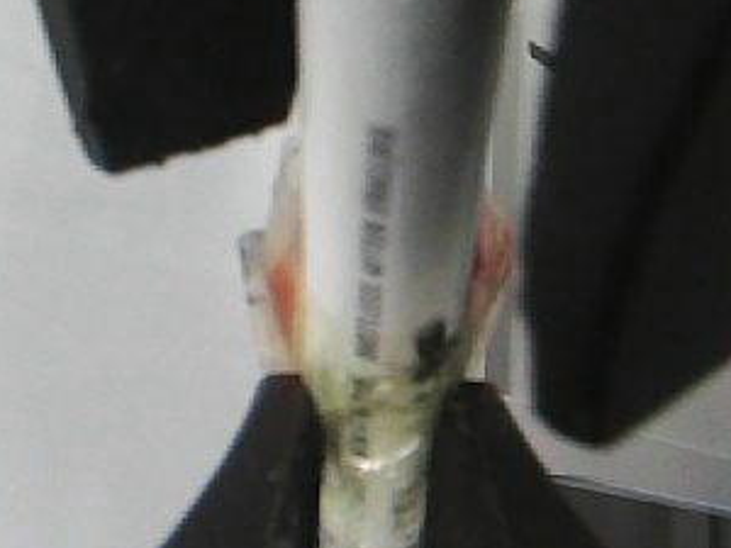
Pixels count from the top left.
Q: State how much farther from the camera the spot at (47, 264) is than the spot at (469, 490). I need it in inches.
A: 6.5in.
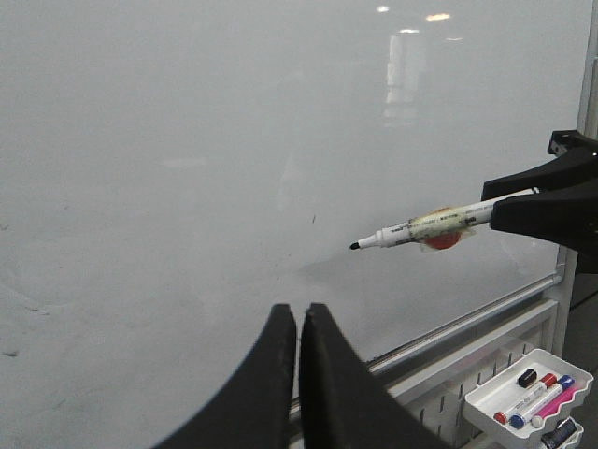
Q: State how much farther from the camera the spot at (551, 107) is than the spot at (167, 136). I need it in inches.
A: 11.6in.
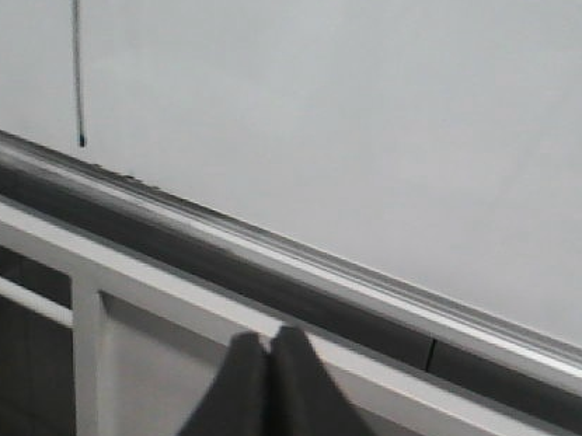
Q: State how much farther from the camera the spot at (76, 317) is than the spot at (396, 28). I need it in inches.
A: 6.2in.
